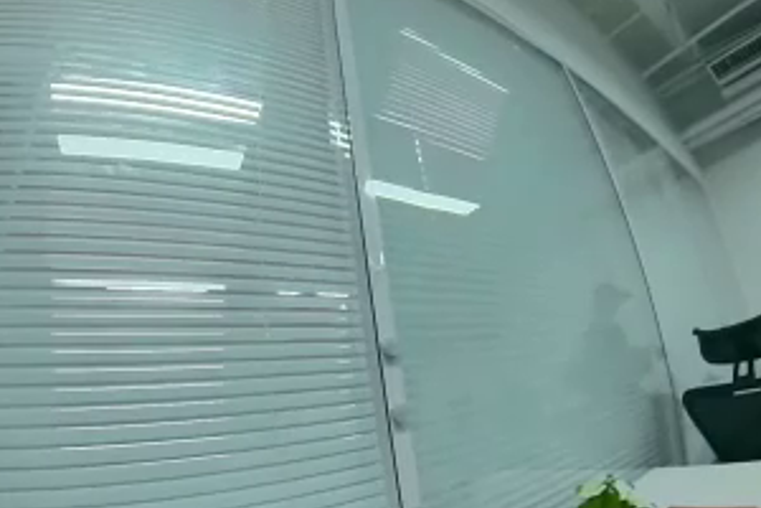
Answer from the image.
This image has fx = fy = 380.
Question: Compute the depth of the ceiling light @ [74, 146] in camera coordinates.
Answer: 16.9 inches

